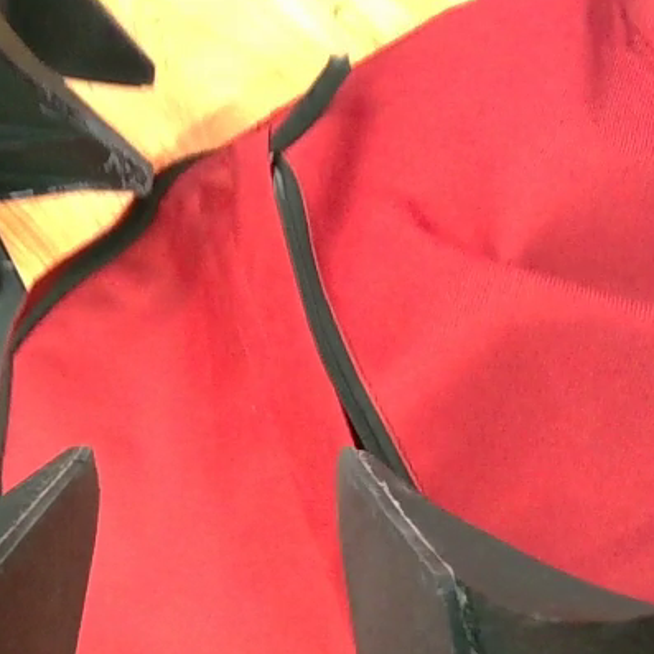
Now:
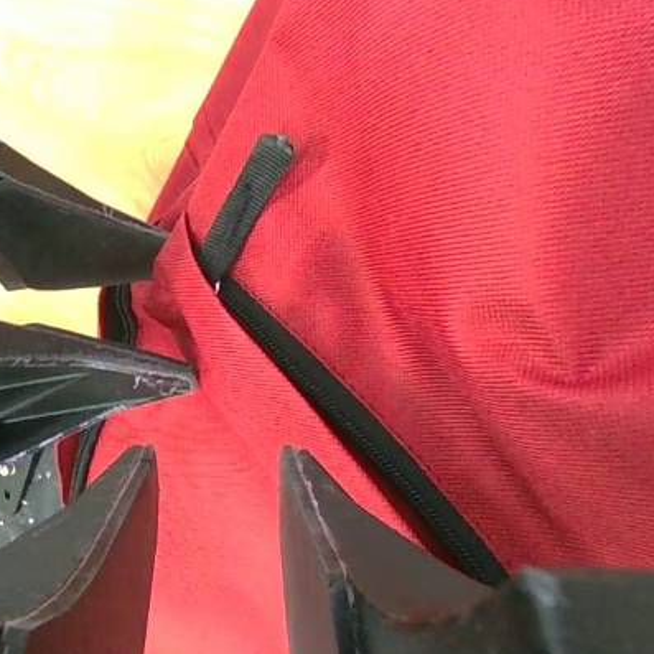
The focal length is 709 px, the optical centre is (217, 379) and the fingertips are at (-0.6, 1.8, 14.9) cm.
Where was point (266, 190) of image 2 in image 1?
[327, 95]
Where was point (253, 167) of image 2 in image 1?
[322, 79]
